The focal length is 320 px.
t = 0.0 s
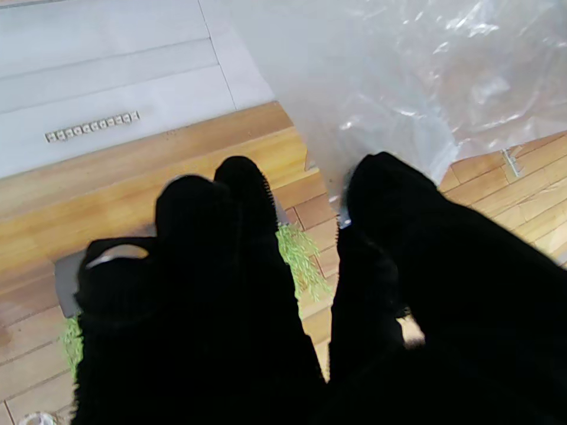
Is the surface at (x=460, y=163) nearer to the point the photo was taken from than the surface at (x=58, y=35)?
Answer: No
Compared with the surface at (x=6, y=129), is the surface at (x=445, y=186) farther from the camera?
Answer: Yes
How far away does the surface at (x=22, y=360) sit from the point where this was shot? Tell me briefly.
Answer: Depth: 26.0 centimeters.
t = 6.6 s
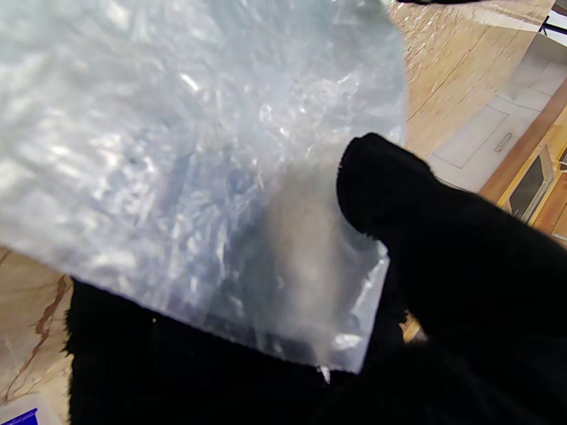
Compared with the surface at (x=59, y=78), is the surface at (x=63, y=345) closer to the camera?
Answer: No
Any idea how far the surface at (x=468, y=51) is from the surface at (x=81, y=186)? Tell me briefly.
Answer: About 47.0 centimeters, straight-line.
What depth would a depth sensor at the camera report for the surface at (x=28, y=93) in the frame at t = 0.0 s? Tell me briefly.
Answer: About 26.1 centimeters from the camera.
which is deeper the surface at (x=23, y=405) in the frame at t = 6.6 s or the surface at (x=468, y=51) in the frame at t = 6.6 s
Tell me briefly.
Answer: The surface at (x=468, y=51) in the frame at t = 6.6 s is the more distant one.
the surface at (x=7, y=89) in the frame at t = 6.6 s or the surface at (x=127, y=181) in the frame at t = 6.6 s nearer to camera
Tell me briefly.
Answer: That would be the surface at (x=7, y=89) in the frame at t = 6.6 s.
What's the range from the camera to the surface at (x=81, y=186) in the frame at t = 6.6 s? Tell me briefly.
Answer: Looks like 11.6 centimeters.
